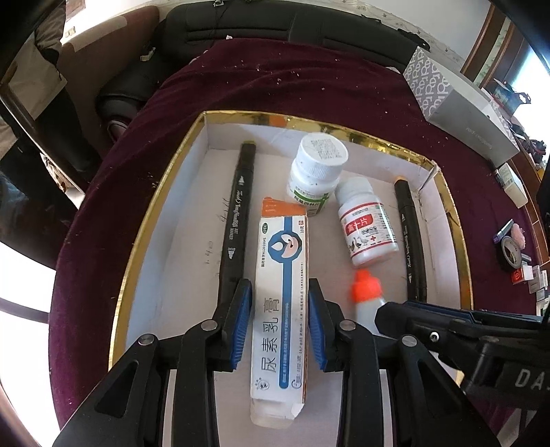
**Question:** Point to a gold-rimmed white tray.
**Answer:** (161, 185)

**Question:** Where in the image do you see a dark red cloth, and how far from the camera (in centimetres)?
**Answer:** (275, 82), 23.1cm

**Question:** Is it the case that point (115, 175) is closer to the camera than point (165, 276)? Yes or no?
**Answer:** No

**Question:** Tell me the distance from the viewpoint to the green-label pill bottle located at (316, 169). Give it in centimetres.
**Answer:** Roughly 11.2cm

**Question:** Depth of the red-label pill bottle located at (366, 224) from the viewer in centimetres?
**Answer:** Roughly 12.3cm

